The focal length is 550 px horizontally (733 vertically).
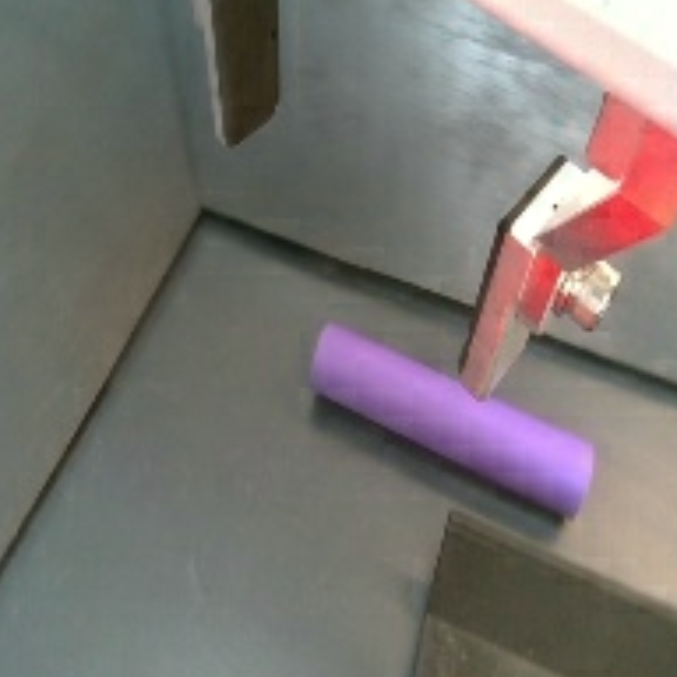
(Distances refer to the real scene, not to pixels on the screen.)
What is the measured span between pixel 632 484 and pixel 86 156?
348 millimetres

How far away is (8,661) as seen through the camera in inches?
10.10

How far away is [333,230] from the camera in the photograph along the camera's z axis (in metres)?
0.37

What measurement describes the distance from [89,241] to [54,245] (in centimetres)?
2.1

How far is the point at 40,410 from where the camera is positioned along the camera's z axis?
0.959 feet

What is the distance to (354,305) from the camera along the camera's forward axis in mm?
364

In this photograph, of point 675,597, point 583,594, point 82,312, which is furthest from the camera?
point 82,312

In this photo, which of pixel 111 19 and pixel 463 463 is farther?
pixel 111 19

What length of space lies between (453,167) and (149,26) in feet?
0.71

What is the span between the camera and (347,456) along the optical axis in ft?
1.03

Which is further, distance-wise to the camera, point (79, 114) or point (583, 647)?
point (79, 114)

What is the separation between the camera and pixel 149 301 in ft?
1.17

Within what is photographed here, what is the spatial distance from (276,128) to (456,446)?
197 millimetres

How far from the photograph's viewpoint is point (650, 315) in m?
0.33

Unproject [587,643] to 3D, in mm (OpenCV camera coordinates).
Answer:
(112, 103, 252)

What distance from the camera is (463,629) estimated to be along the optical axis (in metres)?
0.27

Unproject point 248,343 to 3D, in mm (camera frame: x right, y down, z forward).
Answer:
(-57, 2, 347)

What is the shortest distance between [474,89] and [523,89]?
2.9 centimetres

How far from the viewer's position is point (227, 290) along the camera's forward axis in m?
0.36

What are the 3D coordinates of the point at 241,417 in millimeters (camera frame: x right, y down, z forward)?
(-57, 35, 322)

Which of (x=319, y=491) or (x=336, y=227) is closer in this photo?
(x=319, y=491)

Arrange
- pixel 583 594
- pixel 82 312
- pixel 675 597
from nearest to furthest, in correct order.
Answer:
pixel 583 594
pixel 675 597
pixel 82 312

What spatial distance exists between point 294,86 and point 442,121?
99 millimetres
